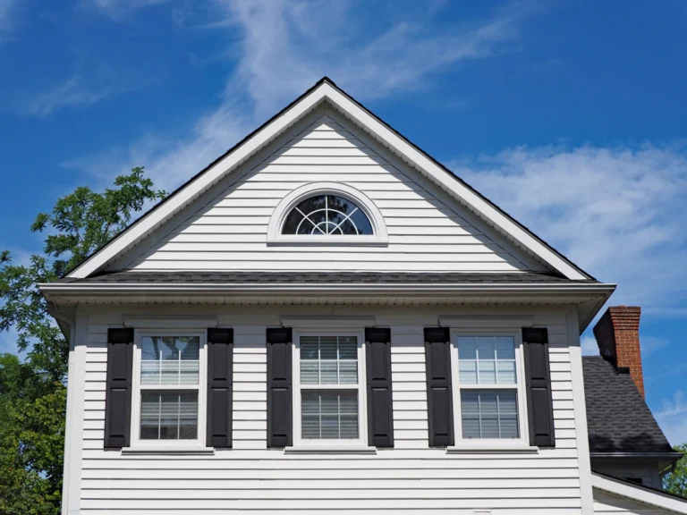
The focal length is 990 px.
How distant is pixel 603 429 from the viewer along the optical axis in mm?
19938

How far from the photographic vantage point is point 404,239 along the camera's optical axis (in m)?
15.9

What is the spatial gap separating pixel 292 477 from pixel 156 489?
196 cm

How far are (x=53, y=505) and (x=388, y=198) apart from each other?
17.2 meters

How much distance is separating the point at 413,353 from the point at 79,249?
1914 cm

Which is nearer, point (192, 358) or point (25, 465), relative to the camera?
point (192, 358)

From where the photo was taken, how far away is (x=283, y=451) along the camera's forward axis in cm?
1459

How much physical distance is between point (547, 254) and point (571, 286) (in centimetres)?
78

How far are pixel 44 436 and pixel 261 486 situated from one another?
15.2 metres

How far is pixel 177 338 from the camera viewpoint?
49.5 feet

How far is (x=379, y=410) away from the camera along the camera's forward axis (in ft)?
48.5

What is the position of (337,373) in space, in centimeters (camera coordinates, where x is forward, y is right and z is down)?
(1504, -9, 176)

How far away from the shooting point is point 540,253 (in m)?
15.6

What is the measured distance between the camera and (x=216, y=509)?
46.9 ft

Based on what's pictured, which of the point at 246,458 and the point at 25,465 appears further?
the point at 25,465

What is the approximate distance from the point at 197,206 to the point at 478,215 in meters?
4.49

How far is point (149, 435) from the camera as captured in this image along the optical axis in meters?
14.7

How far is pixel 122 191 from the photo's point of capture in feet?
105

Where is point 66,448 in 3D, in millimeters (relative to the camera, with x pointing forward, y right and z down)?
(14484, -4061, 2801)

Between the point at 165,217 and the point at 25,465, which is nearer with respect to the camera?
the point at 165,217

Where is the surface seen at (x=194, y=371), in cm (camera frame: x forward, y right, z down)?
(1493, -225, 172)
